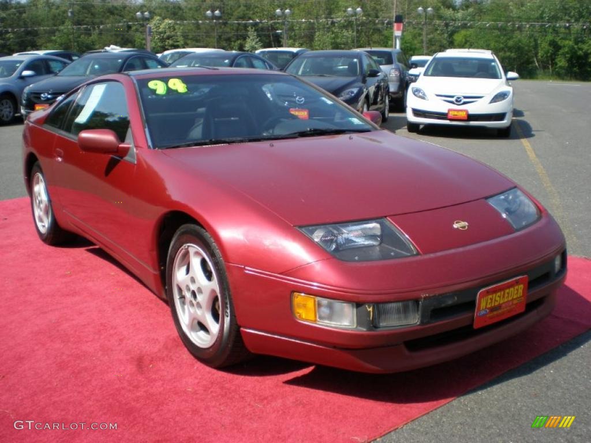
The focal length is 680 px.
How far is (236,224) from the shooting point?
3039 millimetres

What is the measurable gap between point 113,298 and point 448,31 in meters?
57.1

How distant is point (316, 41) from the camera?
52.2 meters

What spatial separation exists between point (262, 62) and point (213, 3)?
173ft

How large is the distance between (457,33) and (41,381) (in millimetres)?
58725

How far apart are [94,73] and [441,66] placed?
7232 millimetres

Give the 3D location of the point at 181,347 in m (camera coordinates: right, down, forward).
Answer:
(-0.61, 0.67, 3.60)

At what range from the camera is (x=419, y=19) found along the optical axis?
60.4 metres

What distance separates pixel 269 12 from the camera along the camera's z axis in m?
65.6

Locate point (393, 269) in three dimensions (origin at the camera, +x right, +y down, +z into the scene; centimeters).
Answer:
(40, 20, 279)

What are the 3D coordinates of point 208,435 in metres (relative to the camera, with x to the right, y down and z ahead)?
(-0.35, 0.87, 2.75)

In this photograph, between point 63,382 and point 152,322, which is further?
point 152,322

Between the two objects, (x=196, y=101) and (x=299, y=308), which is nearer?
(x=299, y=308)

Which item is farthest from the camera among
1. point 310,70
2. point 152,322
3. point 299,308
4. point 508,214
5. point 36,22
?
point 36,22

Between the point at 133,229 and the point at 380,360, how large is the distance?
5.69 feet

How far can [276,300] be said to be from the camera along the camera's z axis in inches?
113

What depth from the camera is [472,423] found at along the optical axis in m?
2.80

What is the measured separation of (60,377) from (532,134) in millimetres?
10778

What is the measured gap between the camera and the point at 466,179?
351cm

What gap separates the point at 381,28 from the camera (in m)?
55.1

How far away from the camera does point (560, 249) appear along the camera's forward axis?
3316 mm

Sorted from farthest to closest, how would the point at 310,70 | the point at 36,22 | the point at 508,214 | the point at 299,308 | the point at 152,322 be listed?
the point at 36,22 > the point at 310,70 > the point at 152,322 > the point at 508,214 > the point at 299,308
